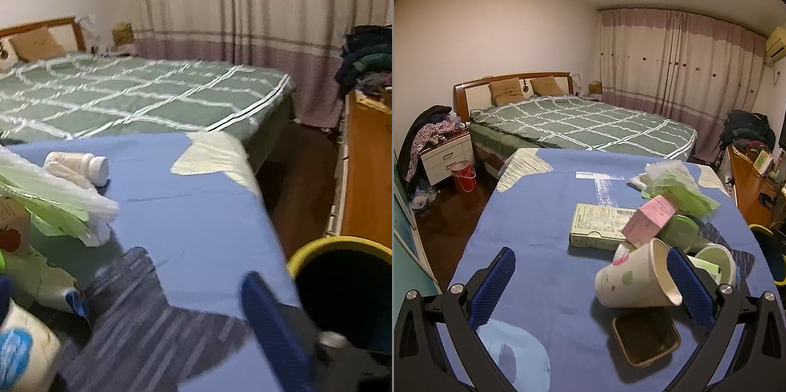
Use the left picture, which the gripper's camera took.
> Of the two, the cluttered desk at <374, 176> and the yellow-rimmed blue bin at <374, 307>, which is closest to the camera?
The yellow-rimmed blue bin.
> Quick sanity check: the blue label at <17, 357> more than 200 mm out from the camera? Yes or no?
No.
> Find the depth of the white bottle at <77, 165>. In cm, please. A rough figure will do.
About 38 cm.
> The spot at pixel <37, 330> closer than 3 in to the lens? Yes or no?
No.
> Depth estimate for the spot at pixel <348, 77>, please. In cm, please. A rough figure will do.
About 194 cm.
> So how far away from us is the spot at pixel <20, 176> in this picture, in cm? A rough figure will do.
About 24 cm.
